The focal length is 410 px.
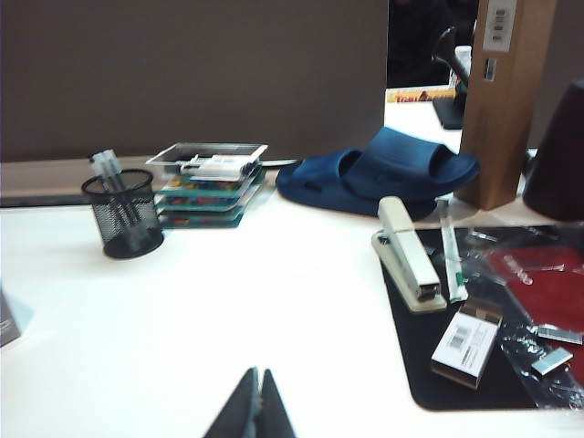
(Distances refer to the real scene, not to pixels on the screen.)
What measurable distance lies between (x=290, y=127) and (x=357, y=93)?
0.135 meters

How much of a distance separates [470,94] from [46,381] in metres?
0.612

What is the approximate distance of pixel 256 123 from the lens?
780 millimetres

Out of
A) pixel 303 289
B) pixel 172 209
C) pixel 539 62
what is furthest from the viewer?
pixel 172 209

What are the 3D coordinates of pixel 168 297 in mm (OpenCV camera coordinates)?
(-150, 92, 484)

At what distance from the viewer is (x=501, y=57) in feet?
1.750

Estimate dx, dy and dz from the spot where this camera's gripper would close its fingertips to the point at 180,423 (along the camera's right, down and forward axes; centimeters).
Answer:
(-8.4, 12.7, 23.6)

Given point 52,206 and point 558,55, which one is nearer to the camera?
point 558,55

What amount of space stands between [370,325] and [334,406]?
102 mm

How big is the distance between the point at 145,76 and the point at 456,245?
0.600m

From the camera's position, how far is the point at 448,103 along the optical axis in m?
1.140

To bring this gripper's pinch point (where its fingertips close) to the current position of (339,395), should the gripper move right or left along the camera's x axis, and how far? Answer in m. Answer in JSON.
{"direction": "right", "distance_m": 0.044}

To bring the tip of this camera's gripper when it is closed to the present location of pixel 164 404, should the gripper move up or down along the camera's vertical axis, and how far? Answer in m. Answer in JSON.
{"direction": "down", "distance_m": 0.119}

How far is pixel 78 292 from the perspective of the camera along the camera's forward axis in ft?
1.653

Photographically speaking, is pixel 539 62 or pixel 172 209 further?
pixel 172 209

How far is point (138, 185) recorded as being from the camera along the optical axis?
54.7 cm

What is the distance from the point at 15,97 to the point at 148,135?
0.256 metres

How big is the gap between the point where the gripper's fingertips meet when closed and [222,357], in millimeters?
318

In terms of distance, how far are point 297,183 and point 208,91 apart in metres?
0.251

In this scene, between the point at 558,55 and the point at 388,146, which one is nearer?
the point at 388,146

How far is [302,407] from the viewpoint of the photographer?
1.109 ft

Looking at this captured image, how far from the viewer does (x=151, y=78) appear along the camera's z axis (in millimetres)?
752

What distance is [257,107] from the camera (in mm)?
764

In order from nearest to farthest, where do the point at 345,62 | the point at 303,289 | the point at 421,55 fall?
the point at 303,289 < the point at 345,62 < the point at 421,55

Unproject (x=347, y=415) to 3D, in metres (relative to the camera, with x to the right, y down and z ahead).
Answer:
(0.039, 0.156, 0.328)

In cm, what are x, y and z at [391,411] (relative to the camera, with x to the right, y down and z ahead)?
(7.4, 15.3, 32.9)

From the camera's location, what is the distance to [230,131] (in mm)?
790
